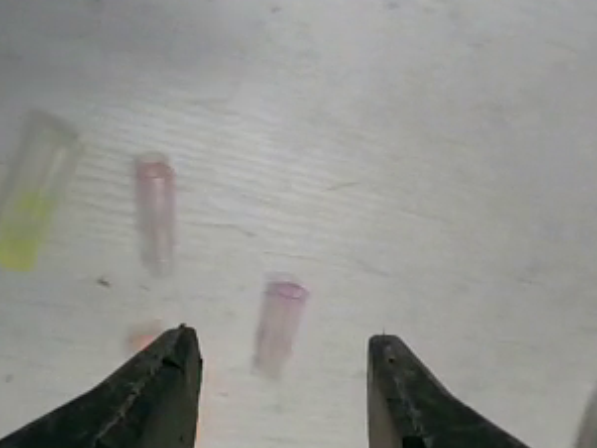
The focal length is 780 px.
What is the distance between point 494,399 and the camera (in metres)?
0.291

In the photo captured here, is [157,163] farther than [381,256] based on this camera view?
No

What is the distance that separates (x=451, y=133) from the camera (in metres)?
0.239

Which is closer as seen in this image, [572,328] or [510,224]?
[510,224]

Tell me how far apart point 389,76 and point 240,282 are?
0.252 ft

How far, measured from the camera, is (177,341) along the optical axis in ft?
0.453

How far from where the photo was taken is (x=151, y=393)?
0.109 meters

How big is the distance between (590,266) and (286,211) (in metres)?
0.116

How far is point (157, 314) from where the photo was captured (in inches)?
9.43

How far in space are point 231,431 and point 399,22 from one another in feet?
0.475

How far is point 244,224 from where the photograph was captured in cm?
23.4

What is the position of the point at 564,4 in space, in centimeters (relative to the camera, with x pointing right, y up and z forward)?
(7.9, 6.4, 23.1)

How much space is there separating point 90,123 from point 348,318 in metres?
0.104

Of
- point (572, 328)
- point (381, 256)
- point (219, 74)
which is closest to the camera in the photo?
point (219, 74)

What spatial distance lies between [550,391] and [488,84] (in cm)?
12.9

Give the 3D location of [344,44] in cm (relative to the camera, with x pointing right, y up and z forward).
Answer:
(1.3, 5.0, 22.0)

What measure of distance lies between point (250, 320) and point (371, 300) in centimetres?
4.1

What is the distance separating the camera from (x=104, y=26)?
202 mm

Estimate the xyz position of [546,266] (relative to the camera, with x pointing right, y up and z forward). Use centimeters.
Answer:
(8.7, -1.5, 27.0)

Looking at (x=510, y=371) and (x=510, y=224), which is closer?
(x=510, y=224)

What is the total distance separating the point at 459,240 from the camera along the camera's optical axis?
257 mm

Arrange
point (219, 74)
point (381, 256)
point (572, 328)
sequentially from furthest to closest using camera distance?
point (572, 328), point (381, 256), point (219, 74)

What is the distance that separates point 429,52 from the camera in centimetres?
22.7
